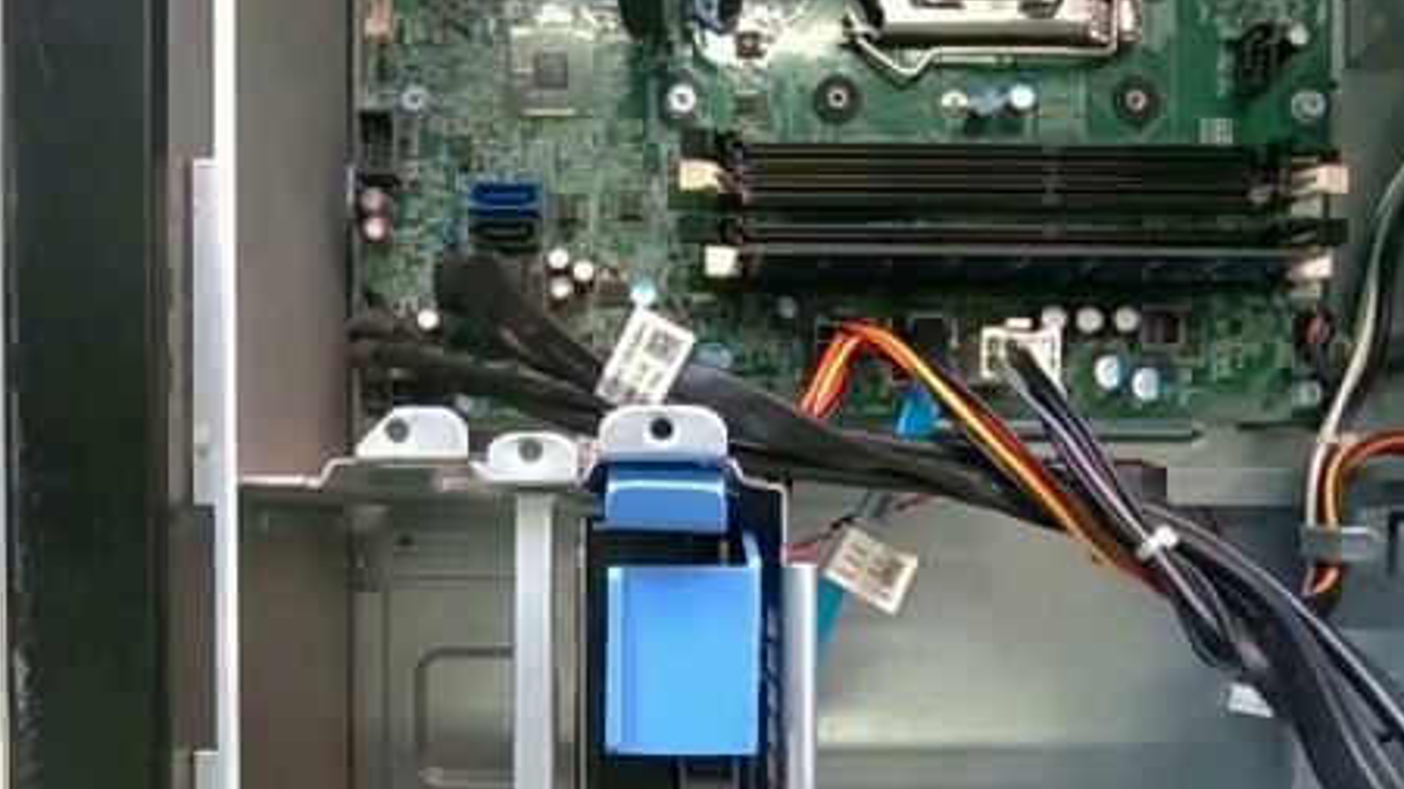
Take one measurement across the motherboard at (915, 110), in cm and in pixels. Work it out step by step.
Physical size ≈ 24.2 cm
Edge pixels: (360, 110), (1330, 110)
Apparent size = 1330 - 360 = 970 px
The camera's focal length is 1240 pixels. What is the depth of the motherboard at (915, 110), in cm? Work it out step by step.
Distance from the camera = focal length · physical size / apparent size = 1240 · 24.2 / 970 = 30.9 cm
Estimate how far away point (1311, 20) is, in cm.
30.9
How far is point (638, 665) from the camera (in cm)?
17.0
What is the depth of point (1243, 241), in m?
0.301
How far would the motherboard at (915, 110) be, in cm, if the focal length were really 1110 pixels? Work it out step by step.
Distance from the camera = focal length · physical size / apparent size = 1110 · 24.2 / 970 = 27.7 cm
